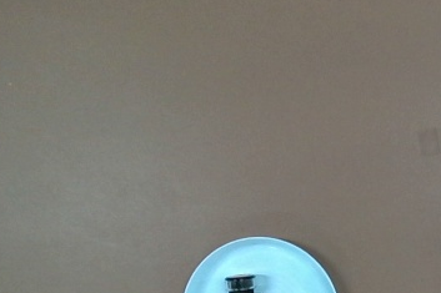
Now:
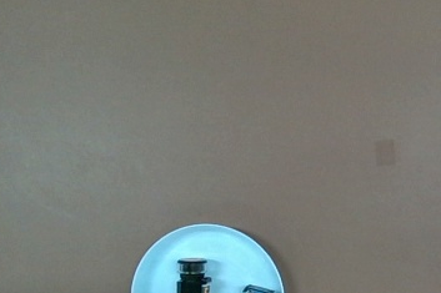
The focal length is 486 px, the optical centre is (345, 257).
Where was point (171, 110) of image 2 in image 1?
[204, 126]
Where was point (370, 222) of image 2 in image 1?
[421, 217]
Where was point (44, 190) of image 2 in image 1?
[87, 222]
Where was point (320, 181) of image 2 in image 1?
[363, 180]
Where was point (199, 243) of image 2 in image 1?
[245, 259]
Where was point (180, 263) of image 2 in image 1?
[228, 281]
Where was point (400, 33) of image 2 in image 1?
[430, 15]
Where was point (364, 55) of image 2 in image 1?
[395, 44]
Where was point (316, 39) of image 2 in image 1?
[344, 34]
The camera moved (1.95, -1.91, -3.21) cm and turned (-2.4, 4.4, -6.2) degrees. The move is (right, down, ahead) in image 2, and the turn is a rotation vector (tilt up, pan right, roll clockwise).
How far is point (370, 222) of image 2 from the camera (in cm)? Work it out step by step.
Same point in image 1: (421, 217)
Lens distortion: small
With the camera's turn undone = (421, 217) rotated by (2.4, -4.4, 6.2) degrees = (388, 203)
Parallax in y = 203 - 222 = -19 px
Pixels from centre = 203 - 257 = -54 px
Depth = (focal length × move down - pixels from centre × move ahead) / parallax = (486 × (-1.91) - (-54) × (-3.21)) / (-19) = (-928.26 - 173.34) / (-19) = -1101.6 / (-19) = 58.0 cm
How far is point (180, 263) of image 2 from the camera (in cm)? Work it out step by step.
Same point in image 1: (228, 281)
Lens distortion: small
With the camera's turn undone = (228, 281) rotated by (2.4, -4.4, 6.2) degrees = (187, 246)
Parallax in y = 246 - 263 = -17 px
Pixels from centre = 246 - 257 = -11 px
Depth = (focal length × move down - pixels from centre × move ahead) / parallax = (486 × (-1.91) - (-11) × (-3.21)) / (-17) = (-928.26 - 35.31) / (-17) = -963.57 / (-17) = 56.7 cm
